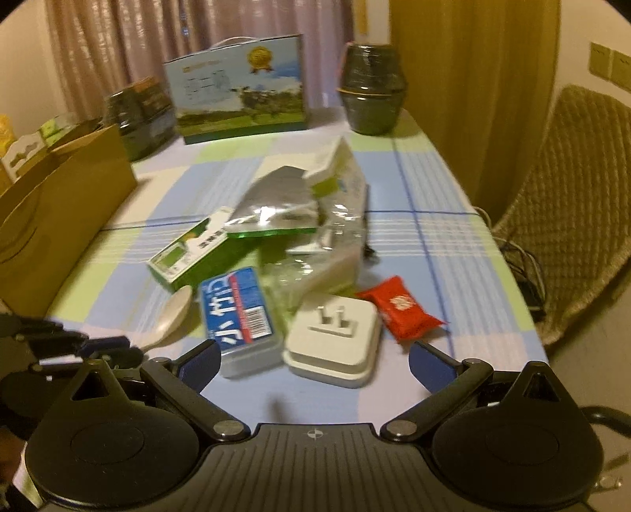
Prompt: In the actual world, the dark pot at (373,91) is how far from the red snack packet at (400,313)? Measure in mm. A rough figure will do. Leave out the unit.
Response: 405

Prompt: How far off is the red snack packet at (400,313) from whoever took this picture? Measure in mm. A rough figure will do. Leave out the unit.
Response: 214

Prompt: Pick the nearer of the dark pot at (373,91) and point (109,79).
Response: dark pot at (373,91)

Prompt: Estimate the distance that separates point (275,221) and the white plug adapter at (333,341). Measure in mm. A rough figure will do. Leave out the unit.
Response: 120

